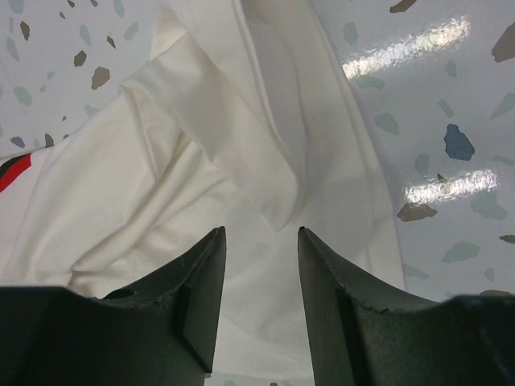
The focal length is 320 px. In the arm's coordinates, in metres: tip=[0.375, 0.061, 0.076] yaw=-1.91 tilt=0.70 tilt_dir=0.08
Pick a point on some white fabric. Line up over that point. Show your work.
White fabric: at (236, 132)
Spot straight below the gripper: (284, 212)
Error right in the image ≈ -0.029 m
Error up in the image ≈ 0.045 m
Image right, in the arm's axes = (cos(yaw), sin(yaw)) = (cos(-1.91), sin(-1.91)) = (-0.333, -0.943)
Image up, in the arm's axes = (-sin(yaw), cos(yaw)) = (0.943, -0.333)
Move = error right × image right + error up × image up = -0.029 × (-0.333, -0.943) + 0.045 × (0.943, -0.333) = (0.052, 0.012) m
Goal = tip + move = (0.375, 0.061) + (0.052, 0.012) = (0.427, 0.073) m
Length of the move = √(0.052² + 0.012²) = 0.053 m
Lined up to begin with (within 0.02 m)? 0.053 ≥ 0.02, so no
